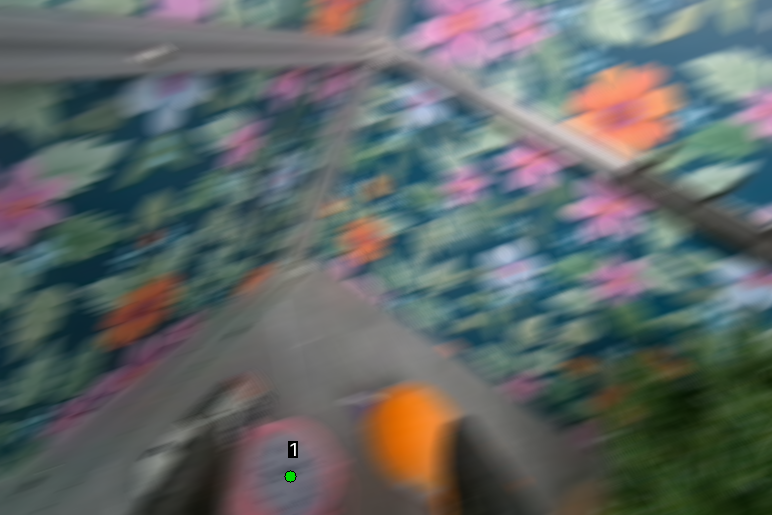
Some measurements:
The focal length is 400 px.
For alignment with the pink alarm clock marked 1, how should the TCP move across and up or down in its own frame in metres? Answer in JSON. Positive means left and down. {"left_m": 0.056, "down_m": 0.344}
